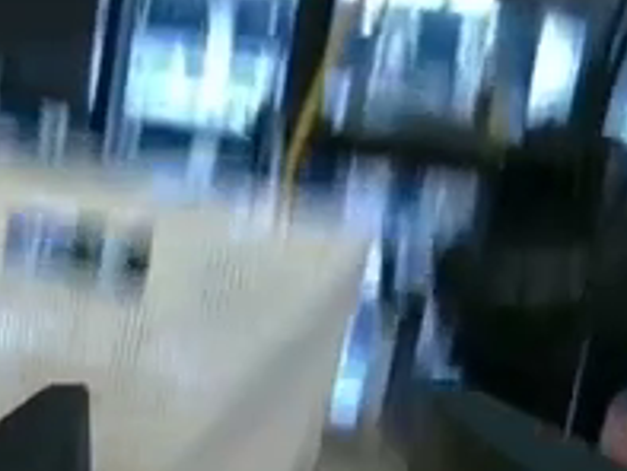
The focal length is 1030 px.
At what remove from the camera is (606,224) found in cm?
60.3

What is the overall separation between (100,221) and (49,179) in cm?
3.4

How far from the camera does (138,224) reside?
0.49 metres

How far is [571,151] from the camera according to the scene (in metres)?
0.63

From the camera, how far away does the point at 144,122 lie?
11.186ft

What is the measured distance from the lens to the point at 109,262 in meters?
0.48

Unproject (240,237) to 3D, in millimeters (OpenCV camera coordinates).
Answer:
(-36, 1, 481)

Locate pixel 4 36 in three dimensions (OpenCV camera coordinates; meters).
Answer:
(-1.028, -0.663, 3.321)

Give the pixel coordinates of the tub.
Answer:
(243, 428)

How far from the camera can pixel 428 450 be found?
0.337ft

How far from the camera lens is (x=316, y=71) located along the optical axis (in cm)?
130.8

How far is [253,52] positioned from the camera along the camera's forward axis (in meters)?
3.35

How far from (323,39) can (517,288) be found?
2.551 feet
